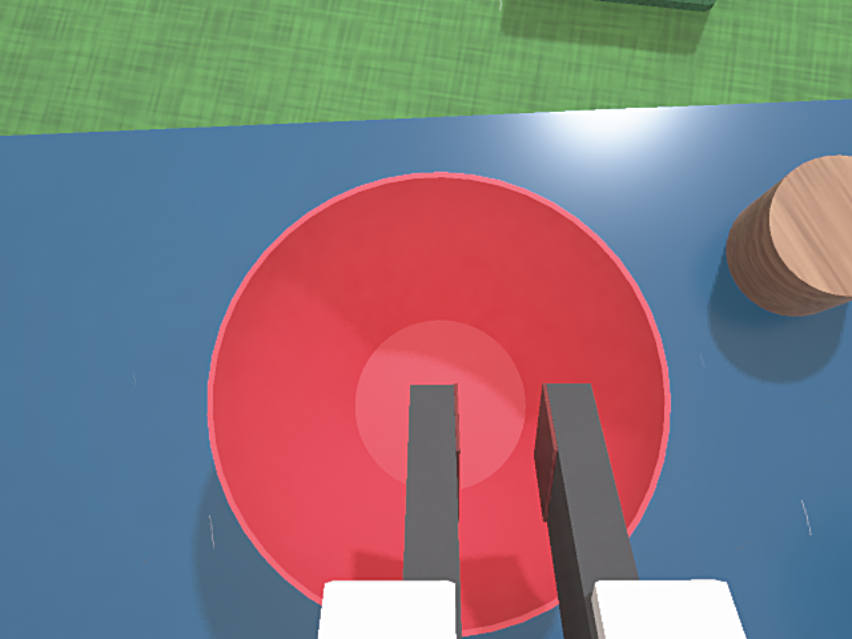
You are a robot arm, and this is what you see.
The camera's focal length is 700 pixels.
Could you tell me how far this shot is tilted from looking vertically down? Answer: 10°
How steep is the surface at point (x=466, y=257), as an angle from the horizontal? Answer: 60°
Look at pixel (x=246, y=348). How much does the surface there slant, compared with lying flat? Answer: 73°
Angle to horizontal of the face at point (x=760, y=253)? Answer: 90°
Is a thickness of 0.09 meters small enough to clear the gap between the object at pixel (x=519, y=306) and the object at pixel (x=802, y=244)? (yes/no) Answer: no
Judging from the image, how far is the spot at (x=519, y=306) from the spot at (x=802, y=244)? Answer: 0.08 meters
